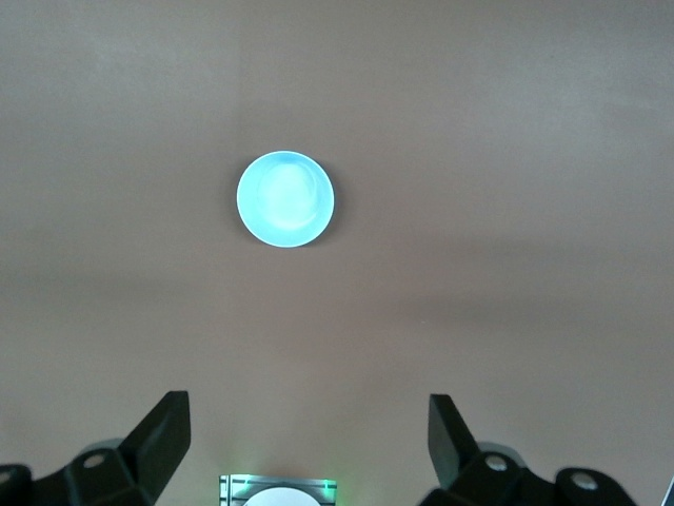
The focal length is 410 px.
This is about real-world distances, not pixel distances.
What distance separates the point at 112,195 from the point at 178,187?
0.090 m

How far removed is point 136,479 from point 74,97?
1.789ft

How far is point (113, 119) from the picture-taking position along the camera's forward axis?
51.3 cm

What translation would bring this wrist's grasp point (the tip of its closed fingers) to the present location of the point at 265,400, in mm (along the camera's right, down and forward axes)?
(-104, 166, 468)

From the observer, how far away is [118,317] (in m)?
0.589

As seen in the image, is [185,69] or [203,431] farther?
[203,431]

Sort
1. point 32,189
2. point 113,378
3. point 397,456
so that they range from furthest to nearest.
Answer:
1. point 397,456
2. point 113,378
3. point 32,189

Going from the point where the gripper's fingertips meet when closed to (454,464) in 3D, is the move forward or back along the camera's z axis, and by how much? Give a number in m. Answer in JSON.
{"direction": "back", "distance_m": 0.048}

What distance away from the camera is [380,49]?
19.55 inches

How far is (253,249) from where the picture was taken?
564mm

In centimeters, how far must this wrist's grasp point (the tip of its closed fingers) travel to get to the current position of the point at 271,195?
40.9

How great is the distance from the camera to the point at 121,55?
0.493 meters

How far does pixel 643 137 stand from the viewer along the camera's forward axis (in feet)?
1.744

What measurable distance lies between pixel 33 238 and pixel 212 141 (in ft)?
0.937

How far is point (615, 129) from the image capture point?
0.528m

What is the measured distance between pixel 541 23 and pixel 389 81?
0.197 m

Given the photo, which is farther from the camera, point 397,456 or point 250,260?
point 397,456

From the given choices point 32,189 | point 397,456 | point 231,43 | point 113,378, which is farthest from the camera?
point 397,456

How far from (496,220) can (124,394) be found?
61.2 centimetres

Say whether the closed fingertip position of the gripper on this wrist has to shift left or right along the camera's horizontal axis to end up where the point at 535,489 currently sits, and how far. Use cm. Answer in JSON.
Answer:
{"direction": "right", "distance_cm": 6.0}

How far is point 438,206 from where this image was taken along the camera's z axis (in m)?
0.552

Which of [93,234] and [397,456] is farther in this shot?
[397,456]

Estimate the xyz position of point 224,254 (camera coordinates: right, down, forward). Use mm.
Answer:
(-159, 0, 565)

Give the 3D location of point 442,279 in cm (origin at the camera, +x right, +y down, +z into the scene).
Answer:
(14.7, 3.6, 58.2)

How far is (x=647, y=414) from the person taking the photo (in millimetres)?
653

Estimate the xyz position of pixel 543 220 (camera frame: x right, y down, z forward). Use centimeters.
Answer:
(28.2, -4.7, 56.0)

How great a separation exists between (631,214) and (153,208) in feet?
2.150
